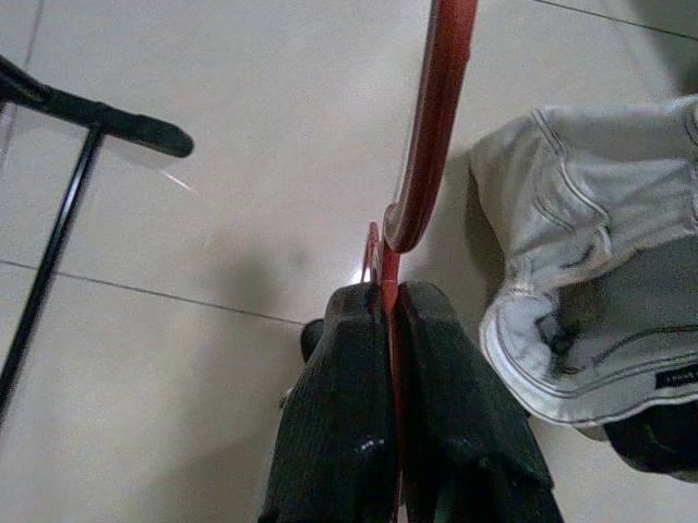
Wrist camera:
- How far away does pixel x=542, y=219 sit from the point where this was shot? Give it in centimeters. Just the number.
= 41.6
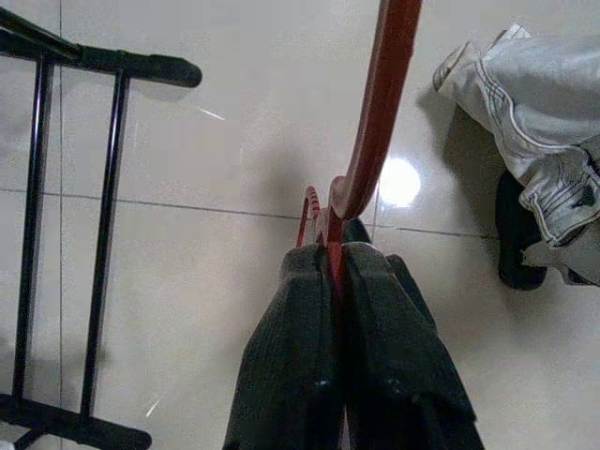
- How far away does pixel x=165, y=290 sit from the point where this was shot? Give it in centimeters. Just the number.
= 68.0
